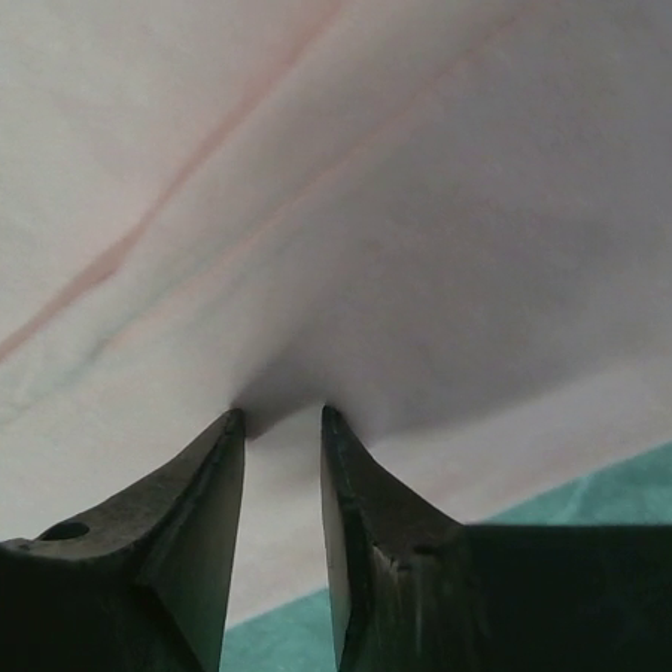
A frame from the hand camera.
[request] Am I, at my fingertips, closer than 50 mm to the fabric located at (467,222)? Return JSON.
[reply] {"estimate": false}
